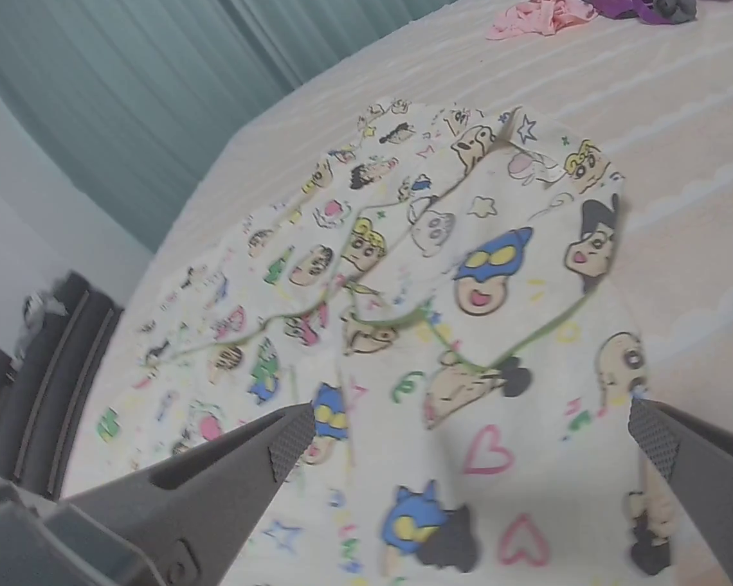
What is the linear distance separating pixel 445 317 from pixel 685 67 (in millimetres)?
336

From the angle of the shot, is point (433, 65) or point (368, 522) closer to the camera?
point (368, 522)

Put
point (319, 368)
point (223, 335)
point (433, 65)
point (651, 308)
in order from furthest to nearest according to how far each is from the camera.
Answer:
point (433, 65)
point (223, 335)
point (319, 368)
point (651, 308)

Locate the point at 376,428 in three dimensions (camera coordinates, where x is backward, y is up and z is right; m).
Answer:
(-0.178, -0.073, 0.003)

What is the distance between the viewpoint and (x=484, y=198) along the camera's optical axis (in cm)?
21.9

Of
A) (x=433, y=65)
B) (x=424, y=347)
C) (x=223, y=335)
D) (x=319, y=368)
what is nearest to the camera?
(x=424, y=347)

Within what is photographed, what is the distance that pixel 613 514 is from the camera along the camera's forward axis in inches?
3.71

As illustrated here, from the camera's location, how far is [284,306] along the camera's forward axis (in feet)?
0.995

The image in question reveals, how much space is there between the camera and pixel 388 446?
16.8 centimetres

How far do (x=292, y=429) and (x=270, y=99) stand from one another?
6.050 ft

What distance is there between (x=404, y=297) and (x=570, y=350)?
11.3 cm

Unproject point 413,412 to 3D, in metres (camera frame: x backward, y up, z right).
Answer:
(-0.168, -0.062, 0.022)

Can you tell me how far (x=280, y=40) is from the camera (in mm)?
1306

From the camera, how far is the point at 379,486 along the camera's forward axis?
0.525ft

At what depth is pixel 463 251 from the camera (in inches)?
8.24

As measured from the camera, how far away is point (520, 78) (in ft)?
1.038

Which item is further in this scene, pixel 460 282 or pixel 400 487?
pixel 460 282

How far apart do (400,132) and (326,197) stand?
119 millimetres

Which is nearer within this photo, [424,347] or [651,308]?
[651,308]

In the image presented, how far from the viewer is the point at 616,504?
96 mm

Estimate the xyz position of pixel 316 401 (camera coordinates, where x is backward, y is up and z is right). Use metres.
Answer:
(-0.222, -0.070, -0.034)

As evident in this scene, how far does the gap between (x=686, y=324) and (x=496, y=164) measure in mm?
181

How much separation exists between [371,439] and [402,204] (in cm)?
18.9
